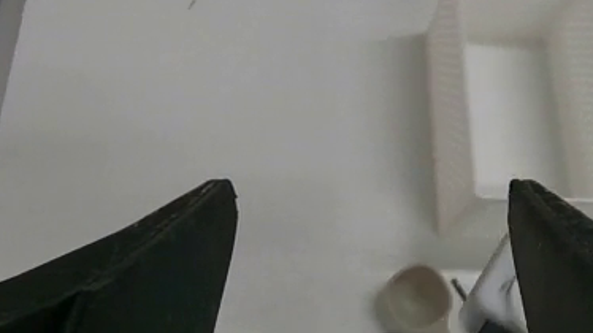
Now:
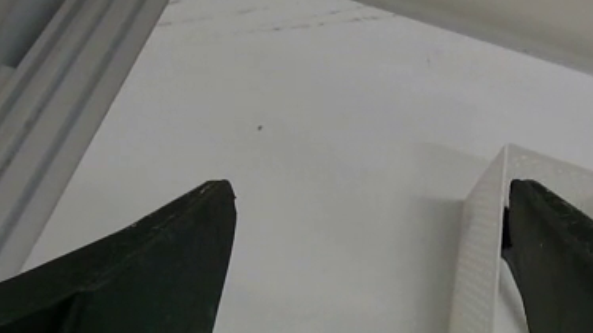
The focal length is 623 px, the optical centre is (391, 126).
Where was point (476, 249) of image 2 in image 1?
[446, 81]
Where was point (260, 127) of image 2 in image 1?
[192, 4]
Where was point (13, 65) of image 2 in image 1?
out of view
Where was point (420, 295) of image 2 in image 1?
[398, 140]
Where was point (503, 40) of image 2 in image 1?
out of view
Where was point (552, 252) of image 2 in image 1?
on the gripper
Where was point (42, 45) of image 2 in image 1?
out of view
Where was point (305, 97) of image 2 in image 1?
out of view
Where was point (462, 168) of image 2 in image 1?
out of view
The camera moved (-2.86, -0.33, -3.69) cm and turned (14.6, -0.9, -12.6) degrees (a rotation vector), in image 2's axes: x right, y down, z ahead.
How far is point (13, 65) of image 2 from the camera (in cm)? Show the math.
Same point in image 1: out of view, so can't triangulate
Estimated depth ~ 64.7 cm
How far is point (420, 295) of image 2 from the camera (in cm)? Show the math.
Same point in image 1: (398, 140)
Lens distortion: small
With the camera's turn undone = (398, 140) rotated by (-14.6, 0.9, 12.6) degrees = (387, 304)
Parallax in x = 387 - 420 = -33 px
Pixels from centre = 387 - 391 = -4 px
Depth = (focal length * move right - pixels from centre * move ahead) / parallax = (623 * (-2.86) - (-4) * (-3.69)) / (-33) = (-1781.78 - 14.76) / (-33) = -1796.54 / (-33) = 54.4 cm
